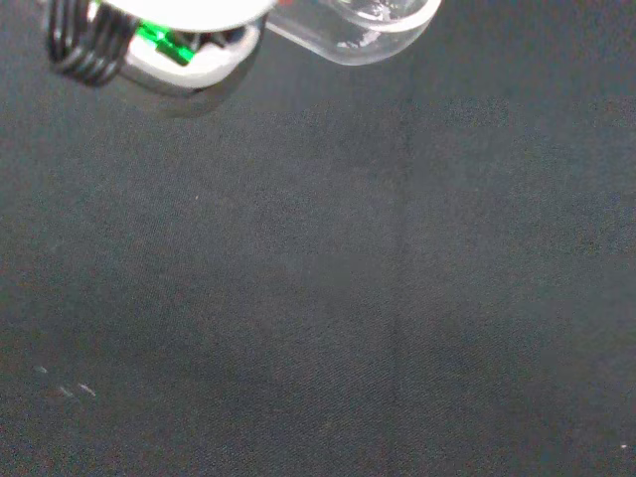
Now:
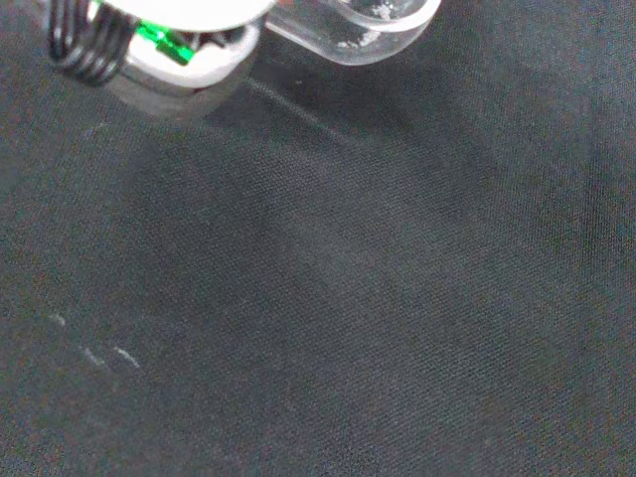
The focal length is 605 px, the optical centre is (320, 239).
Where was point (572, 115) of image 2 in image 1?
[389, 201]
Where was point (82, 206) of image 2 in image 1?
[54, 296]
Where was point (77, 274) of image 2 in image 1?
[53, 341]
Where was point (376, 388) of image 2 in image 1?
[253, 397]
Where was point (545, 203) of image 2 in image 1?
[369, 264]
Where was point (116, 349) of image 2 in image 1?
[79, 384]
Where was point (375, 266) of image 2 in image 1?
[252, 318]
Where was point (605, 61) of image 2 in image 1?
[414, 160]
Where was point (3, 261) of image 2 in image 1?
[5, 337]
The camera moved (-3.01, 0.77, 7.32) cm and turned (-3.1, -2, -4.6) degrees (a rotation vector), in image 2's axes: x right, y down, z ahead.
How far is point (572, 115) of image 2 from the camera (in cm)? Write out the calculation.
In image 1: (389, 201)
Lens distortion: small
Corrected for the turn = (389, 201) rotated by (3.1, 2, 4.6) degrees = (415, 174)
Shift in x = 415 - 572 = -157 px
Pixels from centre = 415 - 320 = 95 px
Depth = (focal length * move right - pixels from centre * move ahead) / shift = (605 * (-3.01) - 95 * 7.32) / (-157) = (-1821.05 - 695.4) / (-157) = -2516.45 / (-157) = 16.0 cm
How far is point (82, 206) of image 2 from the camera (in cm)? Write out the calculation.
In image 1: (54, 296)
Lens distortion: small
Corrected for the turn = (54, 296) rotated by (3.1, 2, 4.6) degrees = (77, 242)
Shift in y = 242 - 206 = 36 px
Pixels from centre = 242 - 239 = 3 px
Depth = (focal length * move down - pixels from centre * move ahead) / shift = (605 * 0.77 - 3 * 7.32) / 36 = (465.85 - 21.96) / 36 = 443.89 / 36 = 12.3 cm
